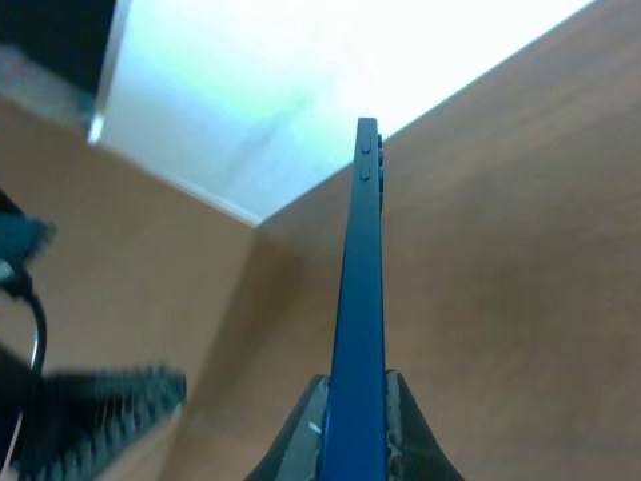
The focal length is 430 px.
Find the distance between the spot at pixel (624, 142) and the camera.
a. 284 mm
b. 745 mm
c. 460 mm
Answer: a
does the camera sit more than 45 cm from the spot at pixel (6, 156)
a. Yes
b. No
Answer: a
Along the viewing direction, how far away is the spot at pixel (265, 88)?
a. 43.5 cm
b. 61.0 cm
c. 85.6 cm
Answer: b
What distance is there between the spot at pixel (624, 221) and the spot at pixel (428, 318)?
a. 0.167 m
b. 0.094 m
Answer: a
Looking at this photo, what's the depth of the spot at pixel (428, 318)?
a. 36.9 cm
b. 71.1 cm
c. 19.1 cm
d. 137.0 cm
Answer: a
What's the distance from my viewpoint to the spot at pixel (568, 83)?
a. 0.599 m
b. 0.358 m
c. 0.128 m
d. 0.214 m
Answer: b
